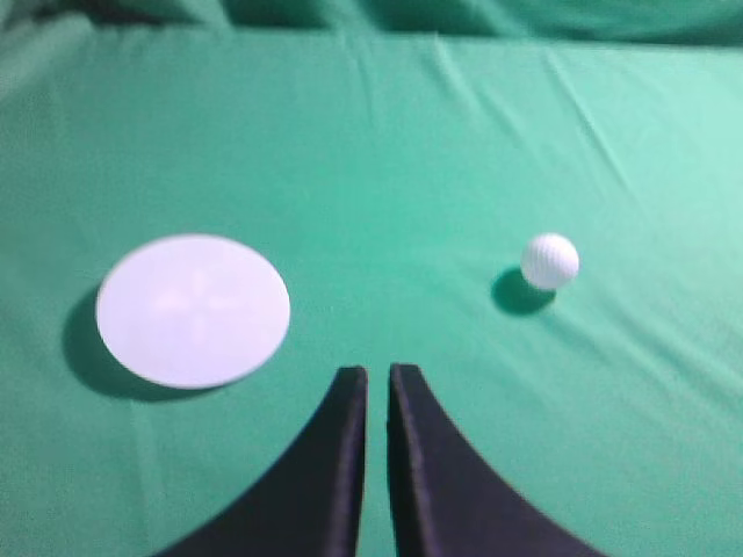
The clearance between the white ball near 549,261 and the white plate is 166 mm.
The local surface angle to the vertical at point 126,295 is 82 degrees.
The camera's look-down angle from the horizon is 48 degrees.
